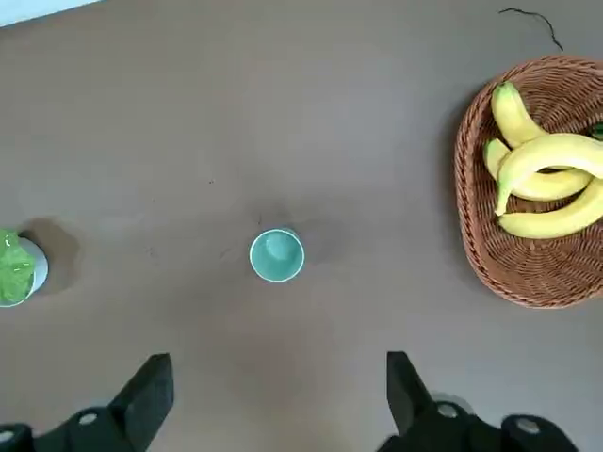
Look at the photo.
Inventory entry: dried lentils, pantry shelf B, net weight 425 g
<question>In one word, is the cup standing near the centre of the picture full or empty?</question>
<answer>Empty</answer>
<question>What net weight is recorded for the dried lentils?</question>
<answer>The recorded net weight of the dried lentils is 425 g.</answer>
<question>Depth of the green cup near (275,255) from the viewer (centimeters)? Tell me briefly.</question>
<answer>Around 59.4 cm.</answer>
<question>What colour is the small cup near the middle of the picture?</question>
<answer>Teal green</answer>
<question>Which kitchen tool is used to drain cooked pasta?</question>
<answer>A colander</answer>
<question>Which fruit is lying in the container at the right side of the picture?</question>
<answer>The fruit at the right is a bunch of bananas.</answer>
